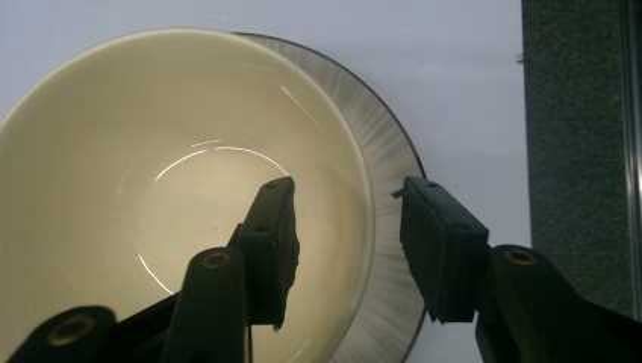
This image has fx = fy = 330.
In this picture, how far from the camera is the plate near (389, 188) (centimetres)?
14.7 cm

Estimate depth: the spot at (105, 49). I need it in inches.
4.0 in

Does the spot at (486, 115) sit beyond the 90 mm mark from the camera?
Yes

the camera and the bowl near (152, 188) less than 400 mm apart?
Yes

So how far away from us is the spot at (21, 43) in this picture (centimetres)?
18.9 cm

